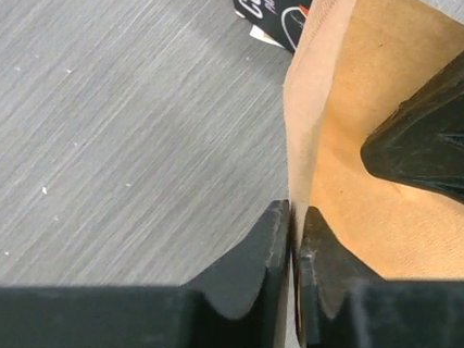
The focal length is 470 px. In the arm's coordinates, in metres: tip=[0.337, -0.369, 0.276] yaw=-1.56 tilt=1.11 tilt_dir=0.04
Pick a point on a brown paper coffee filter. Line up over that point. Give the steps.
Brown paper coffee filter: pixel (381, 41)
Spot straight below the gripper: (311, 248)
Offset right in the picture: about 0.026 m
Offset up in the picture: about 0.044 m
Picture right, in the arm's axes = (cos(yaw), sin(yaw)) = (cos(-1.56), sin(-1.56)) = (0.011, -1.000)
Picture up, in the arm's axes = (-sin(yaw), cos(yaw)) = (1.000, 0.011)
Move = offset right * picture right + offset up * picture up = 0.026 * (0.011, -1.000) + 0.044 * (1.000, 0.011) = (0.044, -0.026) m
New position = tip + move = (0.337, -0.369) + (0.044, -0.026) = (0.381, -0.395) m
Distance to move = sqrt(0.044^2 + (-0.026)^2) = 0.051 m
Already lined up (within 0.02 m)? 0.051 >= 0.02, so no
